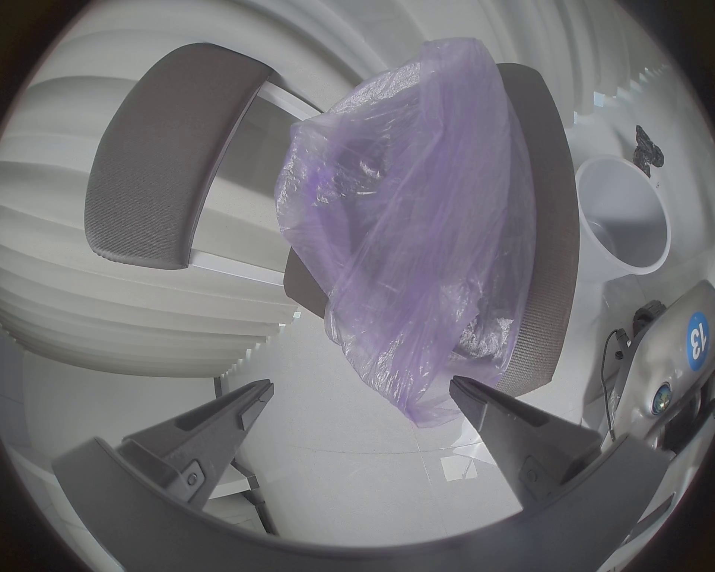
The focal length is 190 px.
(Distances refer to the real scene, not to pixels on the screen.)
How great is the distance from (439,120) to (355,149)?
10.2 centimetres

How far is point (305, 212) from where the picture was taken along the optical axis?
0.19m

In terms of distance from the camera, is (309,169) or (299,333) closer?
(309,169)

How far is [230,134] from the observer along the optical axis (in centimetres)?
22.6

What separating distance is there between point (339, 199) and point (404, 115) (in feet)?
0.41

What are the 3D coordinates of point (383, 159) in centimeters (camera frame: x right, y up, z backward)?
(2.9, 13.7, -18.6)

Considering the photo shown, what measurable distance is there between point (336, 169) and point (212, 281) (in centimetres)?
60.9

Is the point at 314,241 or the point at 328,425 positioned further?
the point at 328,425

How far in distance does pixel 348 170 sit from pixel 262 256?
0.49 metres

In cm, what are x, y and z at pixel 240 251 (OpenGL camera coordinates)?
(-35.1, 10.3, -52.4)

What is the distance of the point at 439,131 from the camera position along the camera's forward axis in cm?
13.3

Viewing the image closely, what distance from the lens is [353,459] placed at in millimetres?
628

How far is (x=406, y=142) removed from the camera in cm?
16.3

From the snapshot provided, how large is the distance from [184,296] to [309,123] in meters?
0.70

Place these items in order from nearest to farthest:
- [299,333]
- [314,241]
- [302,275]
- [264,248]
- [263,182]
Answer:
1. [314,241]
2. [302,275]
3. [263,182]
4. [264,248]
5. [299,333]

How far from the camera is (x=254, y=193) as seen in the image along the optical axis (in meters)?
0.39

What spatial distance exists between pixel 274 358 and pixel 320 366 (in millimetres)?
438

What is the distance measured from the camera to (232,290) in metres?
0.64

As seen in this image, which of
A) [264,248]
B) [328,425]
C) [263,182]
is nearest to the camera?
[263,182]

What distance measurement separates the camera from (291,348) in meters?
0.99

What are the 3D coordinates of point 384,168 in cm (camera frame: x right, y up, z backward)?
(2.9, 12.4, -18.3)

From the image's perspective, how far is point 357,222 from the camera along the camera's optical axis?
177mm

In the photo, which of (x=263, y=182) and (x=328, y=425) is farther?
(x=328, y=425)
